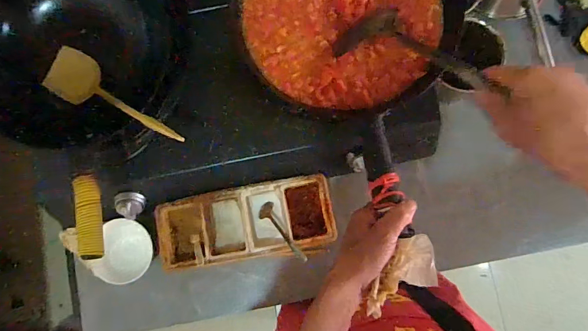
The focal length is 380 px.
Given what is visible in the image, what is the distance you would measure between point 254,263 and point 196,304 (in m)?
0.14

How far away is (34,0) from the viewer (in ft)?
1.94

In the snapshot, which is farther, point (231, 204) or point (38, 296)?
point (38, 296)

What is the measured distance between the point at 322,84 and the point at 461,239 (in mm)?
433

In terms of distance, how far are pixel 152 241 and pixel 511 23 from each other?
31.67 inches

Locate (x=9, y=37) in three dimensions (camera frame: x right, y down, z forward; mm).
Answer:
(-440, -199, 591)

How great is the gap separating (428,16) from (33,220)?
1.40m

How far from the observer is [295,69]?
1.891 feet

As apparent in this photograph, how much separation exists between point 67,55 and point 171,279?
445 mm

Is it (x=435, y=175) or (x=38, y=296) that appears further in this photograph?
(x=38, y=296)

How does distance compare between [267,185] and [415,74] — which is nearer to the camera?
[415,74]

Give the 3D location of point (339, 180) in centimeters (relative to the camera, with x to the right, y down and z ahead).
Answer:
(8.9, 3.0, 75.0)

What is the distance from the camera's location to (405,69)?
0.58m

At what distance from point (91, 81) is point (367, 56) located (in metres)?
0.45

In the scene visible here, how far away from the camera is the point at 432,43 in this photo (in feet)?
1.91

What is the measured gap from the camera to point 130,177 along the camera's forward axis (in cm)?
66.8

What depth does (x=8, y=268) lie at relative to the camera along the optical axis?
1.18 meters

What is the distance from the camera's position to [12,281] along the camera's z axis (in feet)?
3.83

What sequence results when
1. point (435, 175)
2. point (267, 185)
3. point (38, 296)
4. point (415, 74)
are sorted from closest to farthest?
1. point (415, 74)
2. point (267, 185)
3. point (435, 175)
4. point (38, 296)

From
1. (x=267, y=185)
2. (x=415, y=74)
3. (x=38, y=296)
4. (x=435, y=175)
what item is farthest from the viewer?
(x=38, y=296)

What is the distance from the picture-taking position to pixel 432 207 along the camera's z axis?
77.0 centimetres

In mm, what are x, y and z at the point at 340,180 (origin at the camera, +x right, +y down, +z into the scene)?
(92, 30, 749)

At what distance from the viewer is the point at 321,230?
72.3 cm
